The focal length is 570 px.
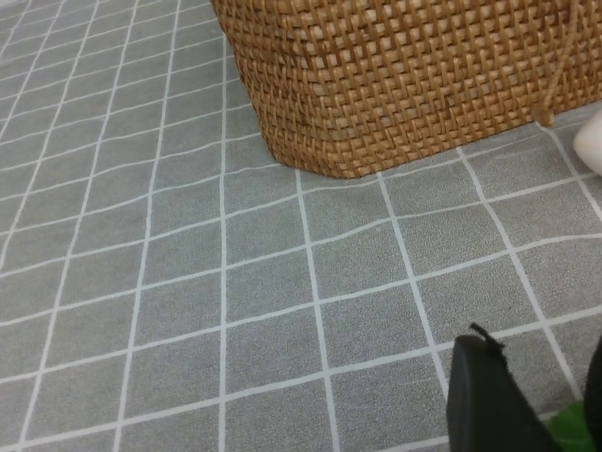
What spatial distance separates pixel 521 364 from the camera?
0.234 meters

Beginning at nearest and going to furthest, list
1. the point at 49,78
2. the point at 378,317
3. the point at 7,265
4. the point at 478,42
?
the point at 378,317
the point at 478,42
the point at 7,265
the point at 49,78

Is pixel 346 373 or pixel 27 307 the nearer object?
pixel 346 373

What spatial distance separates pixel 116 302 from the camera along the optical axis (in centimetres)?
32.2

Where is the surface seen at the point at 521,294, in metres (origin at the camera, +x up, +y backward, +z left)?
(-0.031, -0.257, -0.101)

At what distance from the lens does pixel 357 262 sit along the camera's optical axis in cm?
29.5

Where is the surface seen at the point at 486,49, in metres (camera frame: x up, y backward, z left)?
(0.092, -0.295, -0.097)

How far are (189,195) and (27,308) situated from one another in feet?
0.380

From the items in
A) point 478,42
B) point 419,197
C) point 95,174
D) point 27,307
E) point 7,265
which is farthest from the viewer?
point 95,174

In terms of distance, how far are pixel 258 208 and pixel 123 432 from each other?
0.478ft

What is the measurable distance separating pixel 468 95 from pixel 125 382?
9.25 inches

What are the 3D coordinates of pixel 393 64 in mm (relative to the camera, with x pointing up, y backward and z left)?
(84, -294, -48)

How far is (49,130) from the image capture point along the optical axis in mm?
483

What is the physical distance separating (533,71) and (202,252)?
0.211m

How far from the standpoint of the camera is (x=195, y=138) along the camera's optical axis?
0.417 metres

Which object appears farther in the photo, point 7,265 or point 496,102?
point 7,265

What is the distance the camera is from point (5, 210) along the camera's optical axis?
0.417m

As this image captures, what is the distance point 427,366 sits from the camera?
24.5cm

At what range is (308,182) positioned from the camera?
0.350m

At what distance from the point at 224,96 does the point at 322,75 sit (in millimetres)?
171

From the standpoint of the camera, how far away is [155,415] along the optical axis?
0.866 ft

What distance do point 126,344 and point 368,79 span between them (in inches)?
7.40
